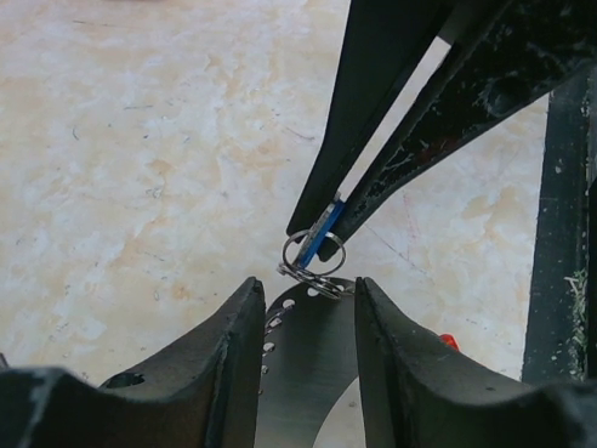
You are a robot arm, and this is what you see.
point (380, 254) depth (from camera) (mm): 316
point (187, 112) distance from lens (mm): 404
farther one between point (254, 130) and point (317, 239): point (254, 130)
point (210, 238) camera distance (mm): 324
point (141, 357) distance from point (210, 238) (mm): 90
estimated depth of point (141, 357) (mm): 273
point (449, 191) distance to camera (mm): 349
